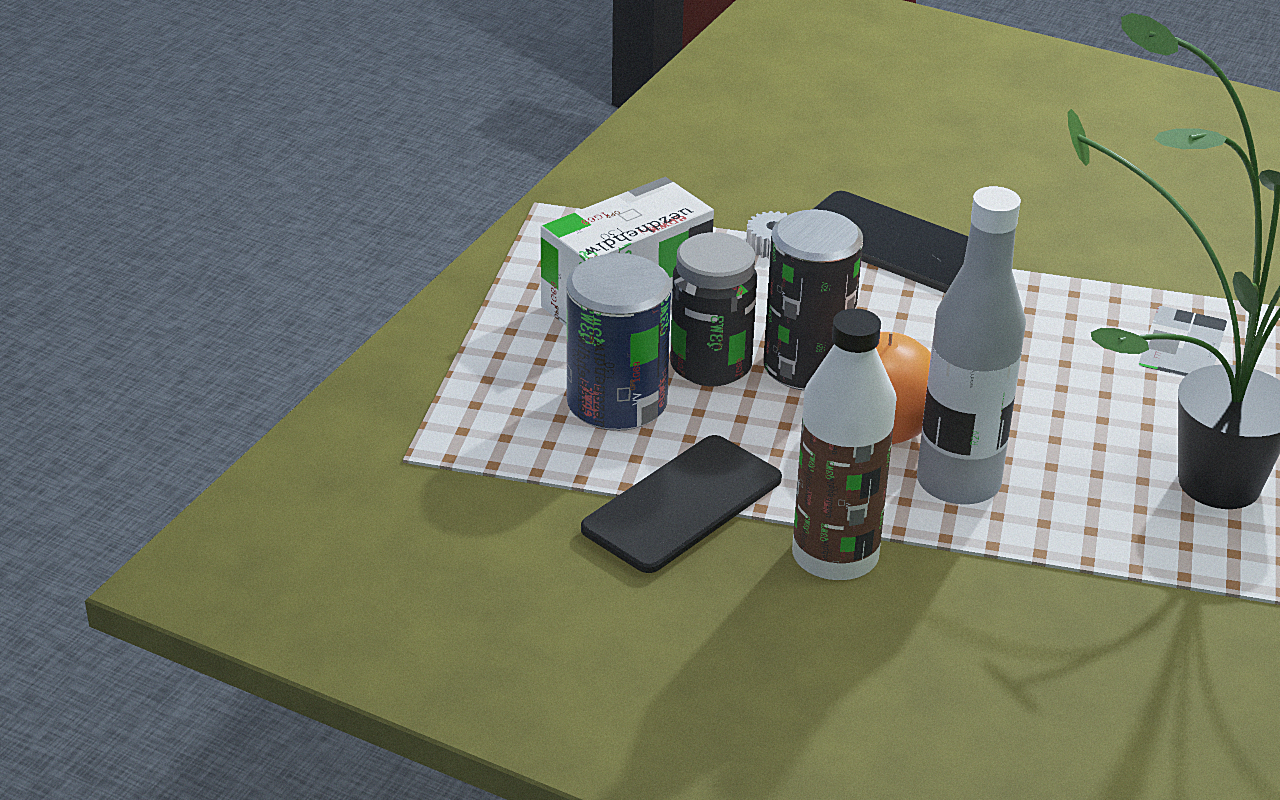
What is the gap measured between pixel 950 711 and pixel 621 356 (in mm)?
351

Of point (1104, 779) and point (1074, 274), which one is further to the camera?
point (1074, 274)

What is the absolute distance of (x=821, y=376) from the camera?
1.391 m

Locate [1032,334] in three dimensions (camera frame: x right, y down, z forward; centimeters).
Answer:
(30.3, -5.1, 169.4)

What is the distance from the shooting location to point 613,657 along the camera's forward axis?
1.406m

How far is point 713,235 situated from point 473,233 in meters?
1.611

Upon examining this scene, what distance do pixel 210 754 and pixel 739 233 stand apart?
36.83 inches

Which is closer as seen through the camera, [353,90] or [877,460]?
[877,460]

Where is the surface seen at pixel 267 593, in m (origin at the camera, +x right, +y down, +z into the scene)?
(-0.246, 0.128, 1.448)

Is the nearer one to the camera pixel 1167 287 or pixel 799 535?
pixel 799 535

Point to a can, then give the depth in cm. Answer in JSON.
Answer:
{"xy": [808, 291], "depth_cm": 157.3}

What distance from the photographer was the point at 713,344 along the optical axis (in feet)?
5.259

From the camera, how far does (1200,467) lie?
1.513 m

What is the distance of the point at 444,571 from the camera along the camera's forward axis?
4.818 feet

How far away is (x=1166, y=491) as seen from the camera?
154.5 centimetres

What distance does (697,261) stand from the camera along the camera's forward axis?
1581 millimetres

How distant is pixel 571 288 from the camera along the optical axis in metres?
1.541

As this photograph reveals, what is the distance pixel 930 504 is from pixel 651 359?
22.1 cm
